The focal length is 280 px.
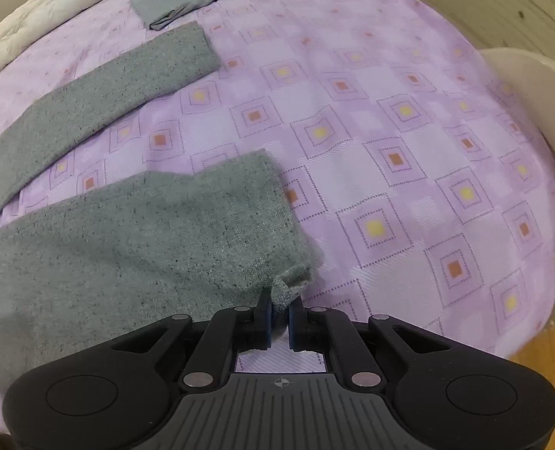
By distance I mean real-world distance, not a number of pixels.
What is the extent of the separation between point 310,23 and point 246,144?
0.204 metres

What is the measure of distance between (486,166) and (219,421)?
241 mm

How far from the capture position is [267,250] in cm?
16.1

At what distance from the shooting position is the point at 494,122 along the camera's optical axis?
0.653 ft

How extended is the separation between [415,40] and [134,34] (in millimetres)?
374

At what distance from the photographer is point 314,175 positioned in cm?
18.3

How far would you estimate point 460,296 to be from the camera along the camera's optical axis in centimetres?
14.4

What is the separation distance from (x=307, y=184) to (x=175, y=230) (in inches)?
3.51

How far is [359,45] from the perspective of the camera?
247mm

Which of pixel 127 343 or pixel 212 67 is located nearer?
pixel 127 343

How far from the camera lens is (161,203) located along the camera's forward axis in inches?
7.02

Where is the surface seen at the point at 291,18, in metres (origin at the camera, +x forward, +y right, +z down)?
(0.278, 0.016, -0.253)

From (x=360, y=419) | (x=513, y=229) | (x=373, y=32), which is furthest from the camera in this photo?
(x=373, y=32)

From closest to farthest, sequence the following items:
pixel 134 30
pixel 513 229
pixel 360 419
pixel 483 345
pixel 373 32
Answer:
1. pixel 360 419
2. pixel 483 345
3. pixel 513 229
4. pixel 373 32
5. pixel 134 30

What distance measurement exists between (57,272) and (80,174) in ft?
0.323

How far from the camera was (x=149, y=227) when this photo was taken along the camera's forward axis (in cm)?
17.1

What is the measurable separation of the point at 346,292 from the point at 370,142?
0.111 metres

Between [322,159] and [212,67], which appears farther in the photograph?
[212,67]

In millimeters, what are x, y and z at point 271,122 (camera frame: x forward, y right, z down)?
(205, -5, -78)

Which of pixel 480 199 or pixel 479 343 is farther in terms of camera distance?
pixel 480 199

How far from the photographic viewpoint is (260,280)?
0.142 meters

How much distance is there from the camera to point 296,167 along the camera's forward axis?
0.187 metres

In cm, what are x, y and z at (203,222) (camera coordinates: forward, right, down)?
(17.2, -4.6, -0.2)
